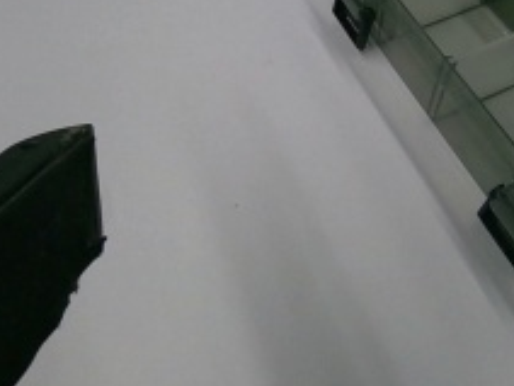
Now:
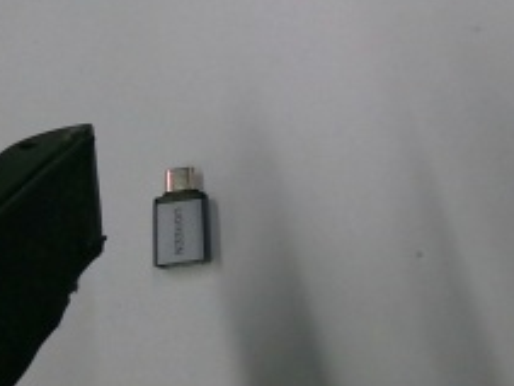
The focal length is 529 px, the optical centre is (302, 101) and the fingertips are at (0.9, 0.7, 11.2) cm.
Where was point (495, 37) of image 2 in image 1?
[280, 65]
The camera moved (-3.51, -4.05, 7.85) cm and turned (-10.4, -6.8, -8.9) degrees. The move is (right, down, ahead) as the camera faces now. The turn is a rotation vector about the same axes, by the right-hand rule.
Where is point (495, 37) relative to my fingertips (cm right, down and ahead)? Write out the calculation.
Match in image 1: (280, 65)
Lens distortion: small
Without the rotation = (280, 65) rotated by (10.4, 6.8, 8.9) degrees = (357, -32)
Disparity in x = 357 - 495 = -138 px
Pixels from centre = 357 - 302 = 55 px
Depth = (focal length × move right - pixels from centre × move ahead) / disparity = (529 × (-3.51) - 55 × 7.85) / (-138) = (-1856.79 - 431.75) / (-138) = -2288.54 / (-138) = 16.6 cm
Right of the camera = (x - centre x) × depth / focal length = (495 - 302) × 16.6 / 529 = 6.1 cm
Down from the camera = (y - centre y) × depth / focal length = (37 - 101) × 16.6 / 529 = -2.0 cm
From the fingertips = (right, down, depth) - fingertips = (6.1, -2.0, 16.6) - (0.9, 0.7, 11.2) = (5.2, -2.7, 5.4) cm
If I closed now, would that point be between the fingertips? no
